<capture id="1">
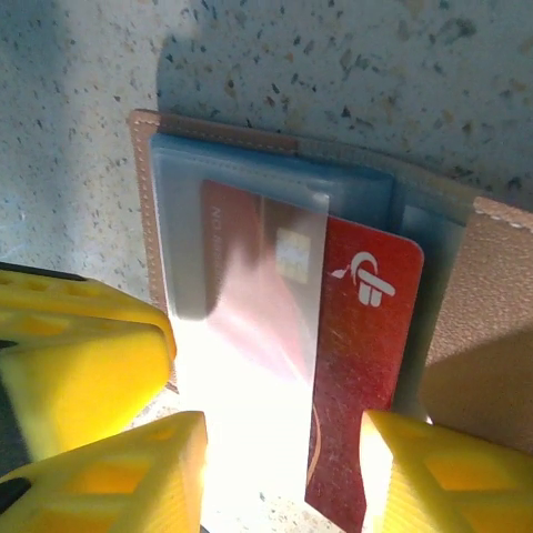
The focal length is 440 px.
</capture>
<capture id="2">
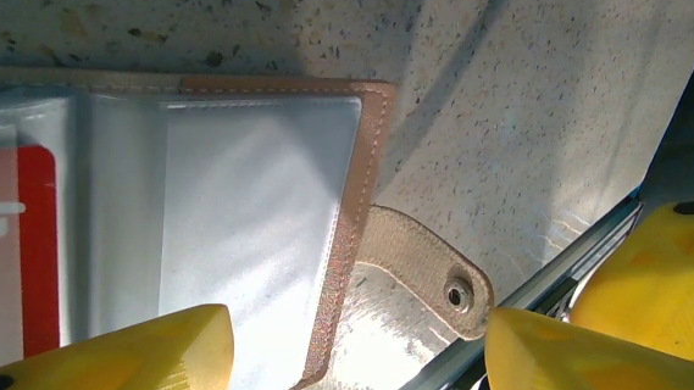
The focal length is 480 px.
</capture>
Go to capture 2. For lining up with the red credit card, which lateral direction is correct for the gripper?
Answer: left
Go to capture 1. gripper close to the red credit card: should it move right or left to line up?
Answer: right
